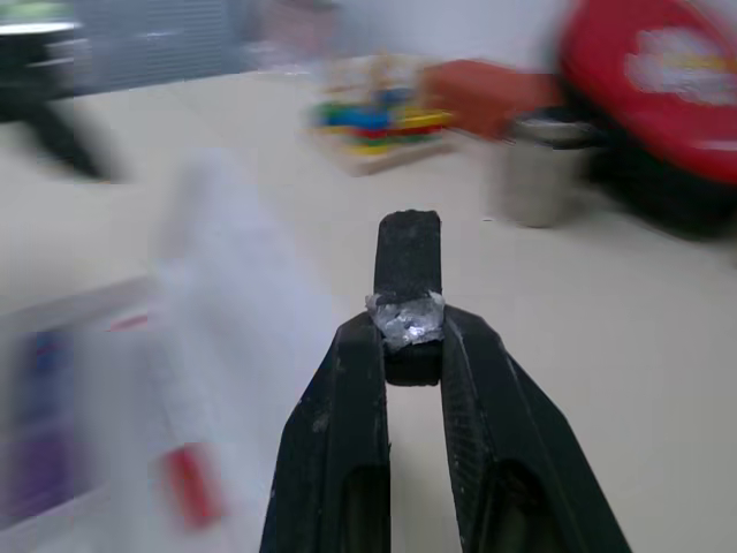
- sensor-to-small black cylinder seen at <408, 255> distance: 4.2 inches
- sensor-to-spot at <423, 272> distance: 4.0 inches
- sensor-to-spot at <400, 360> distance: 3.4 inches
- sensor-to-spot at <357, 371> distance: 2.8 inches
